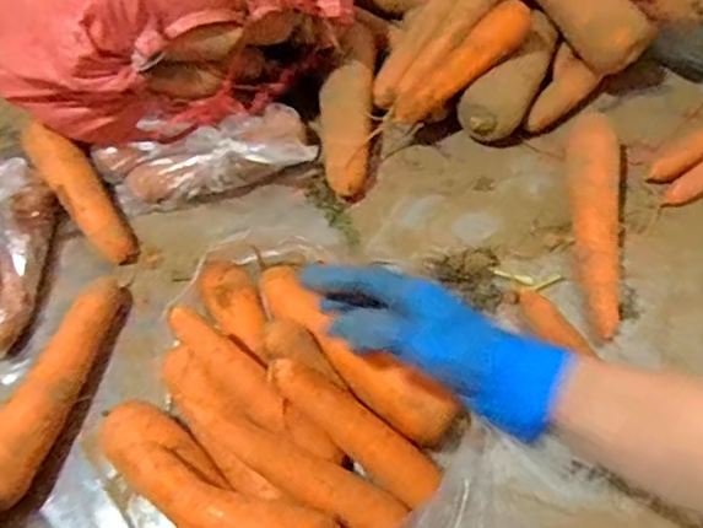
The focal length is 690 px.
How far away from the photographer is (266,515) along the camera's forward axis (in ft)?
1.455

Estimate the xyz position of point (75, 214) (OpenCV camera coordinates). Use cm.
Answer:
(-25.6, -4.6, 63.5)

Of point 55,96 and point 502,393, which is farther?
point 55,96

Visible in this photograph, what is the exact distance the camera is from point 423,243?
0.649m

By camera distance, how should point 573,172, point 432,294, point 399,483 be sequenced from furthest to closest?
point 573,172 > point 399,483 > point 432,294

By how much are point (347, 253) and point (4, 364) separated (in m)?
0.316

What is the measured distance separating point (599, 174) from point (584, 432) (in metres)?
0.322

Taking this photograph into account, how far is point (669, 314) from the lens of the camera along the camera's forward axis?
59.8cm

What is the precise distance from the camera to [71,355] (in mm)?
553

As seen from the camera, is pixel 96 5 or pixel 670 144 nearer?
pixel 96 5

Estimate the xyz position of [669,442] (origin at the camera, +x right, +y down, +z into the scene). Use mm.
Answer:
(169, 95, 365)

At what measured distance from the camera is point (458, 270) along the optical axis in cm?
62.5

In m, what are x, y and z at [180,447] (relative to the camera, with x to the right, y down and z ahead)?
(-0.124, 0.134, 0.499)

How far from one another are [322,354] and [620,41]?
0.431 meters

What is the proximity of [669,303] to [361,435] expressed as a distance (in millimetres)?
310

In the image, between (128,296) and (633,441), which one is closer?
(633,441)

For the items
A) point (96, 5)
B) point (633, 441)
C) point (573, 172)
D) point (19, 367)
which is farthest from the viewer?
point (573, 172)

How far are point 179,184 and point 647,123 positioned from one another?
1.579 ft

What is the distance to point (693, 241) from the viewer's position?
25.30 inches

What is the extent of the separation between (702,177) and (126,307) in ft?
1.820

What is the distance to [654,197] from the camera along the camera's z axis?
26.13 inches

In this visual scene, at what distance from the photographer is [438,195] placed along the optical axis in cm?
67.9

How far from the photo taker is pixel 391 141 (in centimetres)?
71.8
